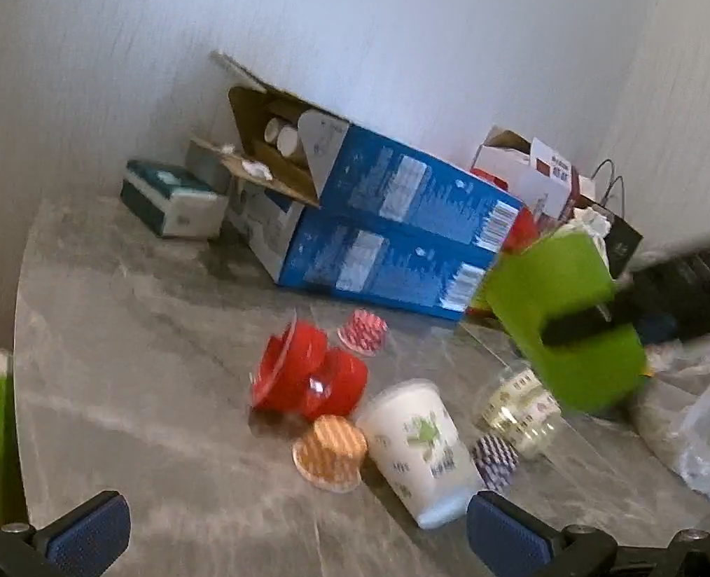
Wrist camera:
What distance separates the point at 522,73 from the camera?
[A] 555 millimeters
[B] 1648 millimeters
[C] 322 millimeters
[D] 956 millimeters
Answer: D
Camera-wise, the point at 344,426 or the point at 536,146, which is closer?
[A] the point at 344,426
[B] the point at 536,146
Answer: A
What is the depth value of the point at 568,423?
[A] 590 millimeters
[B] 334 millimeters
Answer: A
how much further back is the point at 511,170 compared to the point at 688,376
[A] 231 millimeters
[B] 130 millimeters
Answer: A
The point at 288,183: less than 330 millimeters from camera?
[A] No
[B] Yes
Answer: A
